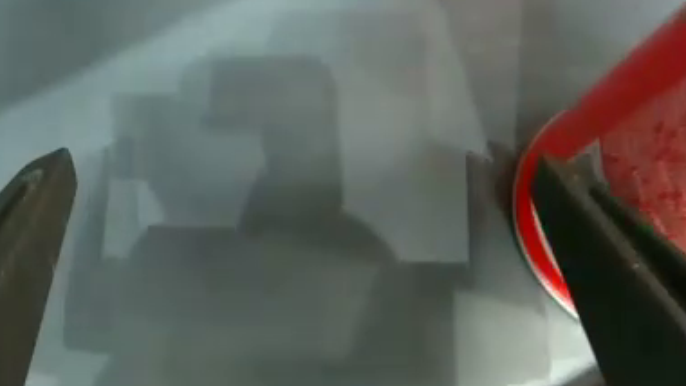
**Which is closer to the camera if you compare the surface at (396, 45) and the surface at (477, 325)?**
the surface at (477, 325)

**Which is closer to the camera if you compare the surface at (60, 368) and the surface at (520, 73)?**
the surface at (60, 368)

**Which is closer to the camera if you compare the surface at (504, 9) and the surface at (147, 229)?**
the surface at (147, 229)

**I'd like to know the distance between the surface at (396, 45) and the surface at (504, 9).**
1.4 inches

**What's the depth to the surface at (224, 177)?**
6.5 inches

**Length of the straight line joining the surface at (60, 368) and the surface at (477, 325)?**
4.3 inches

